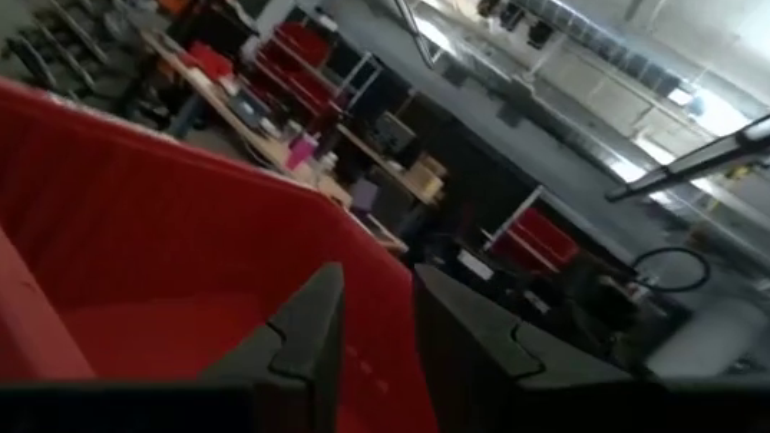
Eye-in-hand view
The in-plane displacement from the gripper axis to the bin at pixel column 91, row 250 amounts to 230 mm to the left and 118 mm down.
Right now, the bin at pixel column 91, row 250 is 378 mm from the gripper tips.
